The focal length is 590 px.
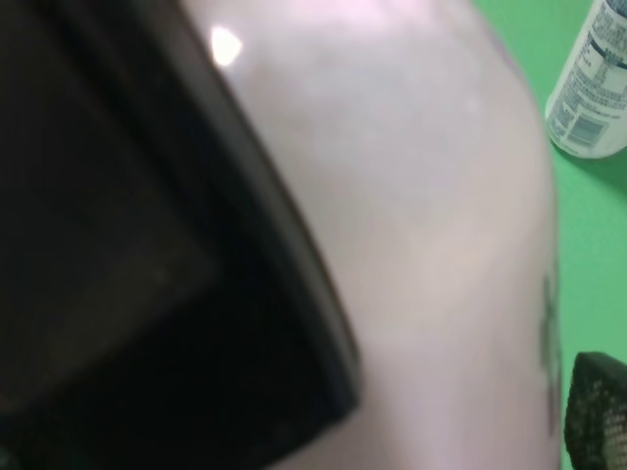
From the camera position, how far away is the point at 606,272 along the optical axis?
1.002ft

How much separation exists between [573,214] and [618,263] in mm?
34

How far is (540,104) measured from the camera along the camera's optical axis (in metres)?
0.350

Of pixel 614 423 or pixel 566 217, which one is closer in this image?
pixel 614 423

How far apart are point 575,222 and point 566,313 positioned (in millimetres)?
52

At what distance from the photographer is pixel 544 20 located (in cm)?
37.8

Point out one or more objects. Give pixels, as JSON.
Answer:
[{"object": "bottle", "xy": [421, 246]}]

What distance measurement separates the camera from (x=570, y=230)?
317mm

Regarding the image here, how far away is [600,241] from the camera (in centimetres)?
31.3

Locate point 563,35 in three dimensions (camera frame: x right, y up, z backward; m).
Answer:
(0.157, 0.127, -0.370)

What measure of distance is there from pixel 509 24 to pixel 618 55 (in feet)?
0.469

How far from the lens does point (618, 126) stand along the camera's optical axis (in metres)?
0.291

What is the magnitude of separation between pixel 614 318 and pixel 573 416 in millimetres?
204

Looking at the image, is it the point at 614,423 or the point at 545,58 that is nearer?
the point at 614,423

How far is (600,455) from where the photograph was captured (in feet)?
0.353

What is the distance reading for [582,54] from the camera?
0.270 meters

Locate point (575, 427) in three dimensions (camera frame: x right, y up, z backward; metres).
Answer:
(0.051, -0.036, -0.116)

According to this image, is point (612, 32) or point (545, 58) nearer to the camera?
point (612, 32)
